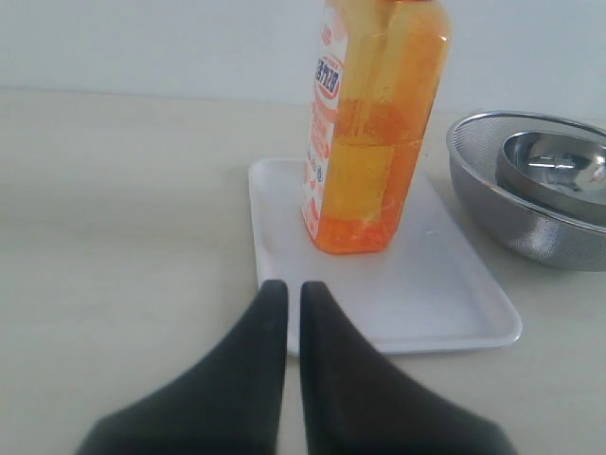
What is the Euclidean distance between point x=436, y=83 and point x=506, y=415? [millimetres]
223 mm
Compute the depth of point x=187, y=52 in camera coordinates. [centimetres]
61.1 cm
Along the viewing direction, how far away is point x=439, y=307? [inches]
14.4 in
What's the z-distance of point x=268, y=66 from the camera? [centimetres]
63.6 cm
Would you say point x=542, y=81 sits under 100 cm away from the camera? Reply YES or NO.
YES
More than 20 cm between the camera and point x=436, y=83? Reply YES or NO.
YES
